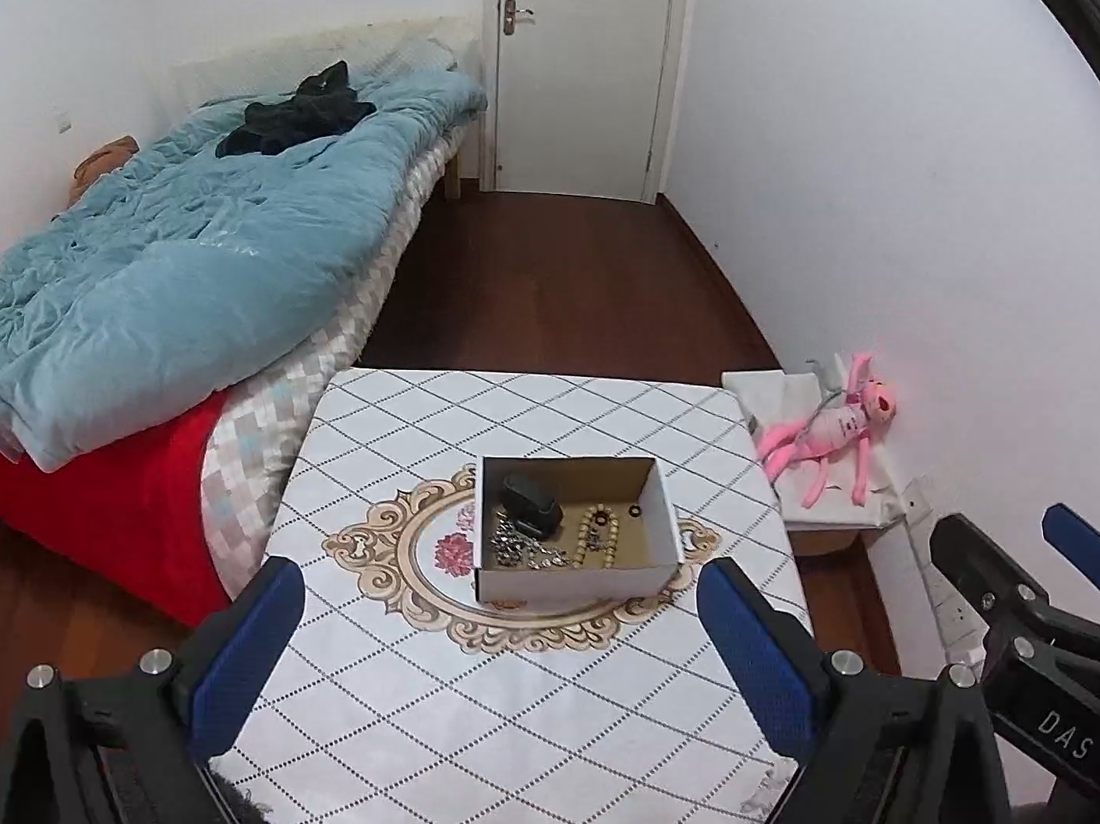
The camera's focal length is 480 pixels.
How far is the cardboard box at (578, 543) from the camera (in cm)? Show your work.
True size ≈ 14.6 cm
Edges: (578, 458), (578, 608)
Size in pixels = 608 − 458 = 150 px
Distance = focal length × true size / size in pixels = 480 × 14.6 / 150 = 46.7 cm
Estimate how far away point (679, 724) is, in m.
0.34
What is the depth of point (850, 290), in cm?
89.7
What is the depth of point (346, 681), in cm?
36.0
